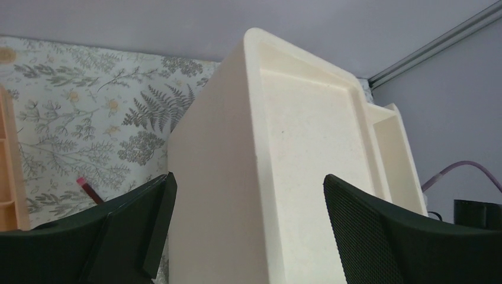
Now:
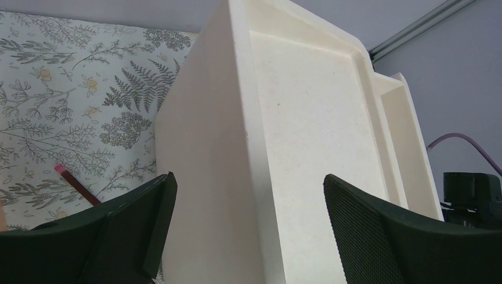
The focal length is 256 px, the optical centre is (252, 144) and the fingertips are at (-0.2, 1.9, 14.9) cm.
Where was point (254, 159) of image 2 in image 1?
[262, 179]
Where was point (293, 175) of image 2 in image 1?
[294, 193]
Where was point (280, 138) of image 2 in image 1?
[283, 162]
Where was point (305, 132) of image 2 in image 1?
[305, 156]
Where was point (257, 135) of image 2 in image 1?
[265, 159]
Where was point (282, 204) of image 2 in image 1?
[284, 218]
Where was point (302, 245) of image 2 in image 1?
[301, 256]
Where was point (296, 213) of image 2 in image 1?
[296, 227]
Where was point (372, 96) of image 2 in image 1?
[365, 125]
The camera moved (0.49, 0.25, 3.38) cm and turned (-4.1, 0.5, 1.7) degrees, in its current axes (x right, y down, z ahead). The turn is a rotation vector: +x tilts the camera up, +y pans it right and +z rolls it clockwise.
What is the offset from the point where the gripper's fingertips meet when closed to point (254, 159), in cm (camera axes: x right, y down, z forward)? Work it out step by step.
In image 1: (262, 179)
Lens distortion: small
Corrected for the turn = (262, 179) rotated by (4.1, -0.5, -1.7) degrees = (260, 160)
Parallax in x = 260 - 254 = 6 px, too small to triangulate
Depth by eye: about 14.9 cm
Right of the camera = (x - centre x) * depth / focal length = (254 - 252) * 14.9 / 256 = 0.1 cm
Down from the camera = (y - centre y) * depth / focal length = (159 - 144) * 14.9 / 256 = 0.9 cm
Offset = (right, down, depth) - fingertips = (0.1, 0.9, 14.9) - (-0.2, 1.9, 14.9) = (0.3, -1.0, 0.0) cm
Between the fingers? maybe
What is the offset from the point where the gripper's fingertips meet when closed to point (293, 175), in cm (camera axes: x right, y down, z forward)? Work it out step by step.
In image 1: (294, 193)
Lens distortion: small
Corrected for the turn = (294, 193) rotated by (4.1, -0.5, -1.7) degrees = (292, 173)
Parallax in y = 173 - 175 = -2 px, too small to triangulate
Depth by eye: about 20.3 cm
Right of the camera = (x - centre x) * depth / focal length = (293 - 252) * 20.3 / 256 = 3.3 cm
Down from the camera = (y - centre y) * depth / focal length = (175 - 144) * 20.3 / 256 = 2.5 cm
Offset = (right, down, depth) - fingertips = (3.3, 2.5, 20.3) - (-0.2, 1.9, 14.9) = (3.5, 0.6, 5.4) cm
Between the fingers? no
